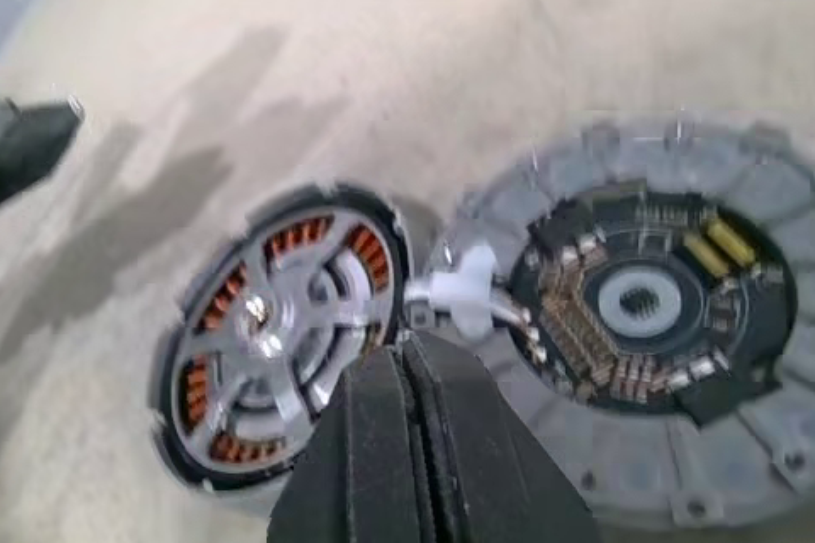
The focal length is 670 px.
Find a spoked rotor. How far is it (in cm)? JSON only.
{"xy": [272, 335], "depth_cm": 18.3}
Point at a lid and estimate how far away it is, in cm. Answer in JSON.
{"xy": [646, 301], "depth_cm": 11.6}
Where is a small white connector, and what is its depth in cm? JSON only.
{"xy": [459, 292], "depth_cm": 12.9}
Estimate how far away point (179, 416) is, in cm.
19.0
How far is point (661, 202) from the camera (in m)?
0.120
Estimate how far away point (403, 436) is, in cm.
7.0
